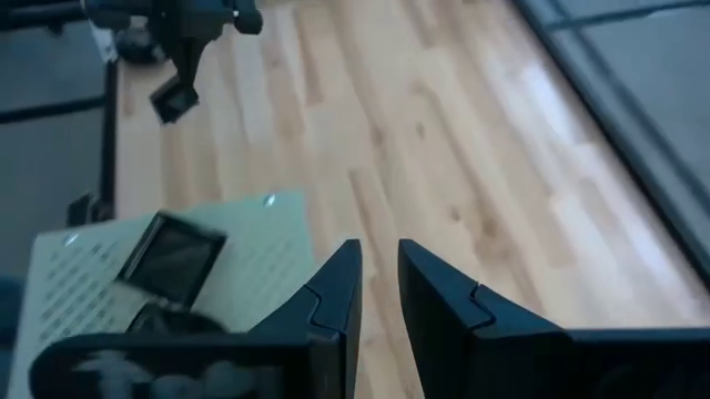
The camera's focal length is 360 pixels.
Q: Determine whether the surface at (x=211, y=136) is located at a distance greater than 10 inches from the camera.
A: Yes.
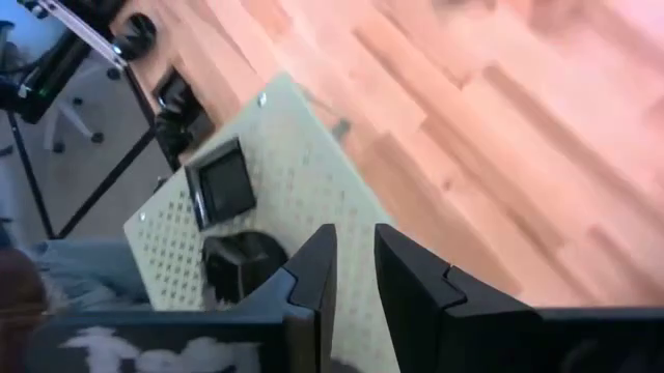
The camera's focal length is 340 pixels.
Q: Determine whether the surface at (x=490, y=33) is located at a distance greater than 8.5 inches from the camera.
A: Yes.
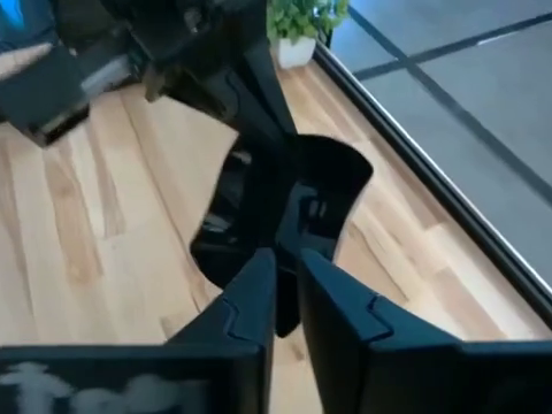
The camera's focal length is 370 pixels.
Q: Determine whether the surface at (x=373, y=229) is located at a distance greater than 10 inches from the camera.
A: Yes.
